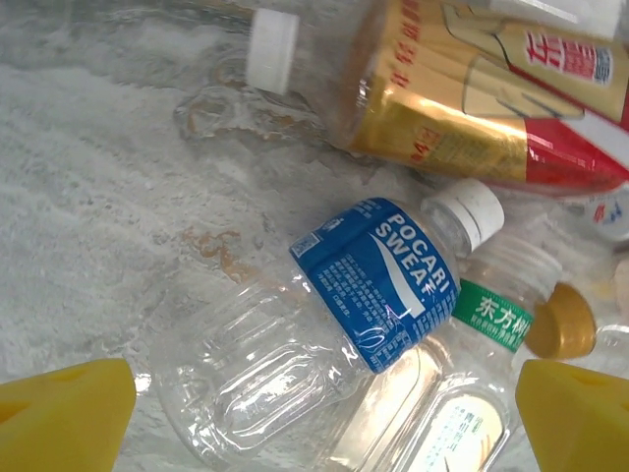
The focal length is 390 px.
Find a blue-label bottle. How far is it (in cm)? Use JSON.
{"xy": [374, 285], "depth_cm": 14.6}
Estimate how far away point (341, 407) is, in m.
0.212
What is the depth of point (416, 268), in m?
0.148
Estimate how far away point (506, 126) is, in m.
0.147
